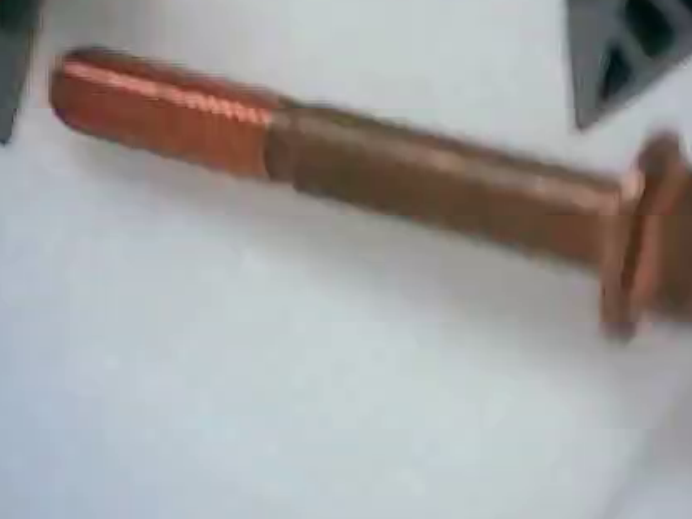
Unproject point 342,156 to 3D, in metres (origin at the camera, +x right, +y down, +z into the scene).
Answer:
(-0.001, -0.018, 0.135)

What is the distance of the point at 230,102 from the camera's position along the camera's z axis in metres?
0.139

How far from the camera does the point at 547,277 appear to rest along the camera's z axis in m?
0.182

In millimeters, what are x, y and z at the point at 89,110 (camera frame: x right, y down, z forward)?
(-49, -28, 144)

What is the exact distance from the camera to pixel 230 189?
0.166 metres

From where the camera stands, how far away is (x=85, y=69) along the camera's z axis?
142 millimetres

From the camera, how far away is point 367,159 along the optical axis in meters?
0.135

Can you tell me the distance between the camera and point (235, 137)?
0.139 m

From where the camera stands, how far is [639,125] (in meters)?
0.170

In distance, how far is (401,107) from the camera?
0.540 ft

